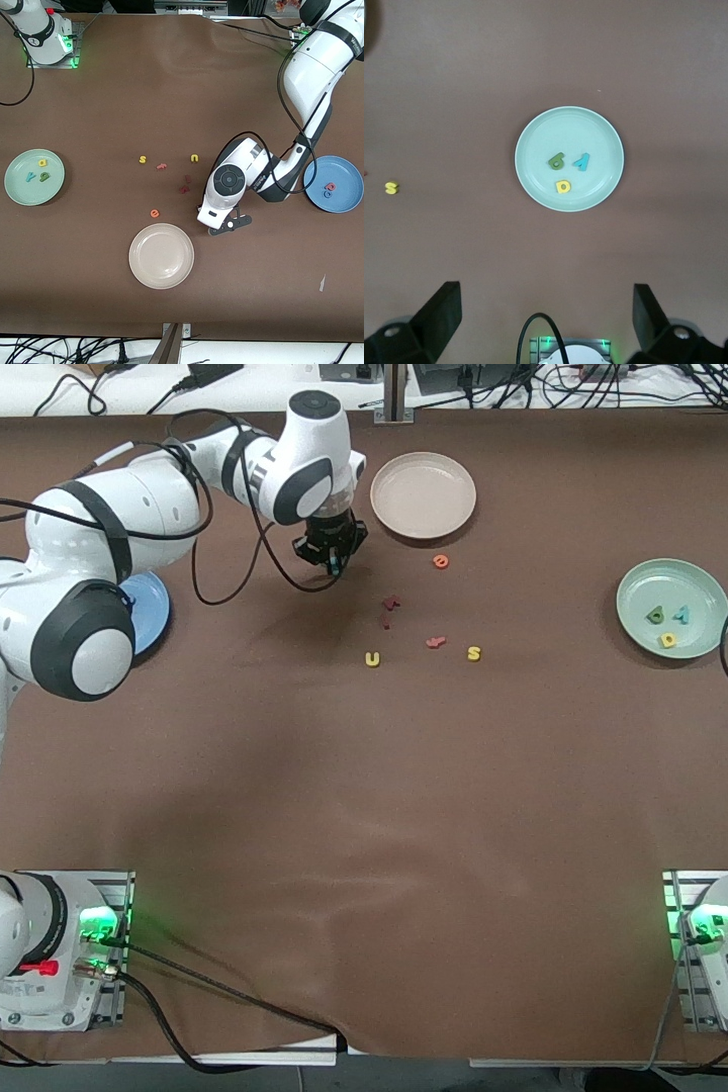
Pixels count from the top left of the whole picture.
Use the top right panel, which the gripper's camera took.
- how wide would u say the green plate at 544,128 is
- Around 20 centimetres.
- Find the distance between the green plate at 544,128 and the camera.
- Around 53 centimetres.
